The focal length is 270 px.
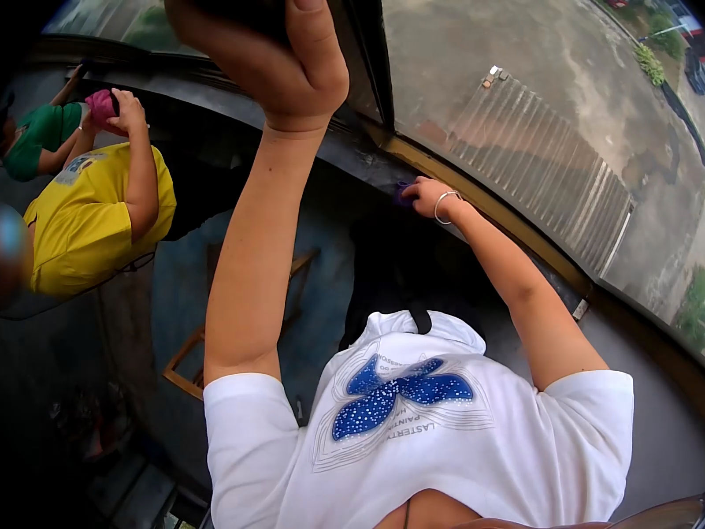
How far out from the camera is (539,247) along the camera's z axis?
21.22 inches

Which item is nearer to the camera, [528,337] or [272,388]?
[272,388]

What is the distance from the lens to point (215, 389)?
19.1cm

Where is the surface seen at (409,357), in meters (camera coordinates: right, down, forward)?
(0.083, 0.135, 0.375)

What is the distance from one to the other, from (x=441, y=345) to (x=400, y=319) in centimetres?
10.6

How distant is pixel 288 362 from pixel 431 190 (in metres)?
1.450

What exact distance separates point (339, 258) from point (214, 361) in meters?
1.258

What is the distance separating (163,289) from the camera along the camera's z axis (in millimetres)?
1699

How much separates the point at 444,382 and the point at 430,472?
9.6 centimetres

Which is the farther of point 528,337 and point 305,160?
point 528,337

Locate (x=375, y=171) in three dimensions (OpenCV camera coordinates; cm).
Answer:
(4.9, -21.0, 58.8)

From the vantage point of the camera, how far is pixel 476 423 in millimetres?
177

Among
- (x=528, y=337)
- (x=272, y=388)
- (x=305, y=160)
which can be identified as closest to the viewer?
(x=305, y=160)

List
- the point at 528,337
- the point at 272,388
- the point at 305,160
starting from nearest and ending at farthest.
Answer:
the point at 305,160 → the point at 272,388 → the point at 528,337

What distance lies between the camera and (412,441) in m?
0.185

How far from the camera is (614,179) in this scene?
3471 mm

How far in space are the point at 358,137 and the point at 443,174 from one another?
0.206 m

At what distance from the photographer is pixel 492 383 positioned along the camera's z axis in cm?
22.3

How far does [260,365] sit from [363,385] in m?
0.139

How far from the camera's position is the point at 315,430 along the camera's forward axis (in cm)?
22.8

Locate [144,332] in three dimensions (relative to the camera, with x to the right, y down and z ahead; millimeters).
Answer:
(-1858, 549, 1822)

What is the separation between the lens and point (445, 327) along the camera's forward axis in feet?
1.535
